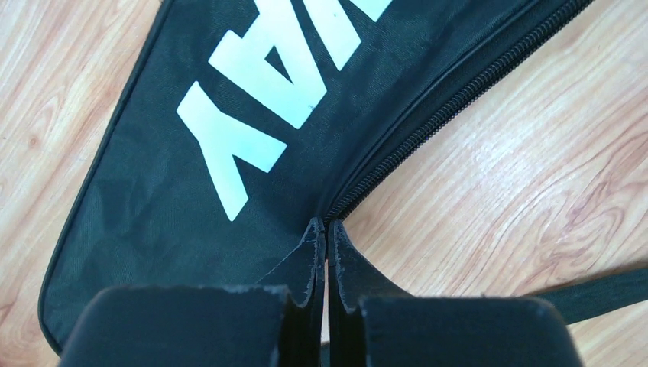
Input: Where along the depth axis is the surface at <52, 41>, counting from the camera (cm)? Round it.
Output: 16
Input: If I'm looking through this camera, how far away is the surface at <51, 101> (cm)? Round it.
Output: 17
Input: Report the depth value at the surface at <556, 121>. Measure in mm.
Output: 140
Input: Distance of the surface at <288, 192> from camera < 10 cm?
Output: no
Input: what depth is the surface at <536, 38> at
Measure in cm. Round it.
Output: 12
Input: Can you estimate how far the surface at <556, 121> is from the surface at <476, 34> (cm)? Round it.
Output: 5
